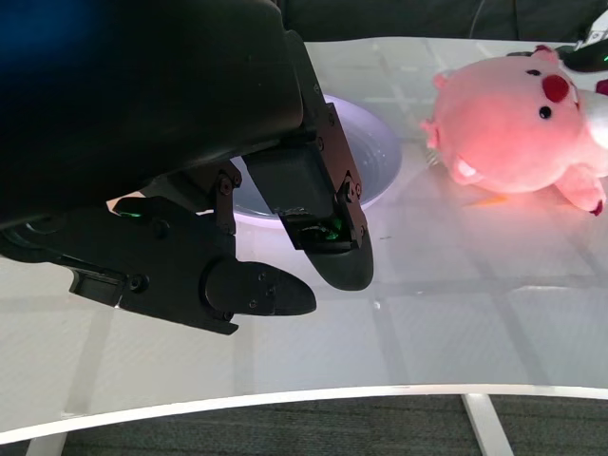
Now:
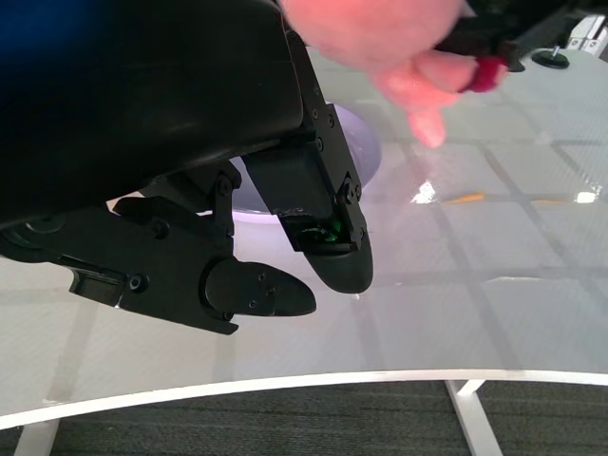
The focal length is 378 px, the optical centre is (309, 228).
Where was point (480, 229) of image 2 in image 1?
[503, 235]
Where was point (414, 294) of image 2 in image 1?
[437, 305]
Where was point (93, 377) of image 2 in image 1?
[110, 389]
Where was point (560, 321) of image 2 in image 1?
[590, 334]
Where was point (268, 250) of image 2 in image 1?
[282, 255]
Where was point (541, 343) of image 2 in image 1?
[570, 357]
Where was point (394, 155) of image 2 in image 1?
[415, 157]
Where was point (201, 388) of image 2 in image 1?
[220, 401]
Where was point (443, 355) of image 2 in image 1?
[468, 370]
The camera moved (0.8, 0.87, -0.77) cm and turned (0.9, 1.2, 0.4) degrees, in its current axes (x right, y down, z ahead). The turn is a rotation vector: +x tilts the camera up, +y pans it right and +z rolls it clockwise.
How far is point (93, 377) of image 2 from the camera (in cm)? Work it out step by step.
In image 1: (110, 389)
Lens distortion: small
Corrected for the turn = (110, 389) rotated by (-0.9, -1.2, -0.4) degrees = (100, 399)
Parallax in y = 399 − 377 = 22 px
Pixels from centre = 399 − 228 = 171 px
Depth = (focal length × move down − pixels from centre × move ahead) / parallax = (378 × 0.87 − 171 × (-0.77)) / 22 = (328.86 − (-131.67)) / 22 = 460.53 / 22 = 20.9 cm
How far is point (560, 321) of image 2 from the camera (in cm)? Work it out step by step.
In image 1: (590, 334)
Lens distortion: small
Corrected for the turn = (590, 334) rotated by (-0.9, -1.2, -0.4) degrees = (580, 337)
Parallax in x = 580 − 560 = 20 px
Pixels from centre = 580 − 309 = 271 px
Depth = (focal length × move right − pixels from centre × move ahead) / parallax = (378 × 0.8 − 271 × (-0.77)) / 20 = (302.4 − (-208.67)) / 20 = 511.07 / 20 = 25.6 cm
